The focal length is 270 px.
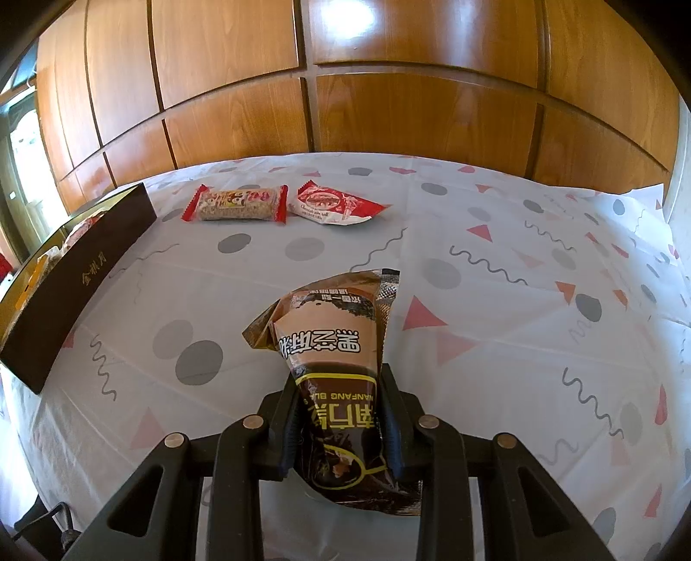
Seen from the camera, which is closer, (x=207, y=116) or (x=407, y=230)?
(x=407, y=230)

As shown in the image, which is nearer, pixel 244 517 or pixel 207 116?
pixel 244 517

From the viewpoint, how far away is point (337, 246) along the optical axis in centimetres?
20.4

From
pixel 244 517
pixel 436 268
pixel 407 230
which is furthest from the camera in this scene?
pixel 407 230

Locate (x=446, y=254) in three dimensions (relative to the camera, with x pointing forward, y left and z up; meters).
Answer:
(0.191, -0.082, 0.036)

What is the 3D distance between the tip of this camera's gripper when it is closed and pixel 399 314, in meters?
0.049

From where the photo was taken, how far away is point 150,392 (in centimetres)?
11.7

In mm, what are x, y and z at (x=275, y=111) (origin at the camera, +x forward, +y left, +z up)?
(385, 119, 347)

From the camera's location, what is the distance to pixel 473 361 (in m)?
0.125

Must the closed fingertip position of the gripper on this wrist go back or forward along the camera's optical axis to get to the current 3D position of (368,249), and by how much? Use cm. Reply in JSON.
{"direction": "forward", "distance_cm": 6.9}

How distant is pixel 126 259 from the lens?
0.705ft

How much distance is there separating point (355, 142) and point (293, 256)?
0.320 m

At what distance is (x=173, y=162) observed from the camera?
0.509 meters

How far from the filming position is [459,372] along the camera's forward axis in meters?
0.122

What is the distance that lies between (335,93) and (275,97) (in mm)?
113

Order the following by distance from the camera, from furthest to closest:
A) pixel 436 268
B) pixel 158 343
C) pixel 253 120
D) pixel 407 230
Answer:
pixel 253 120 → pixel 407 230 → pixel 436 268 → pixel 158 343

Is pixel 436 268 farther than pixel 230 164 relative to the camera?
No

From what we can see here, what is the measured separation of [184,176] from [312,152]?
25.3 centimetres

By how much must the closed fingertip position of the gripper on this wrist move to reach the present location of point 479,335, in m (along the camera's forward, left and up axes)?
(0.008, -0.079, 0.016)

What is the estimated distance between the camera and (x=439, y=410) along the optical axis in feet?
0.357

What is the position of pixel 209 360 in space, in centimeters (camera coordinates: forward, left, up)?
(13.4, 7.3, -3.4)

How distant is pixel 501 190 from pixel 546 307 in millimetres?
216

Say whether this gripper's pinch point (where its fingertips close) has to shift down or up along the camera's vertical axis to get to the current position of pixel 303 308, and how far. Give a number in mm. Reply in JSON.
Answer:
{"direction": "up", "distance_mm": 33}

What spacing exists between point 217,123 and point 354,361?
0.569 meters

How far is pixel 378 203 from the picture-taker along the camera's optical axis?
0.818 feet

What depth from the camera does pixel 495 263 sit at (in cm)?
18.1

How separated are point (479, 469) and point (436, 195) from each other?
0.271m
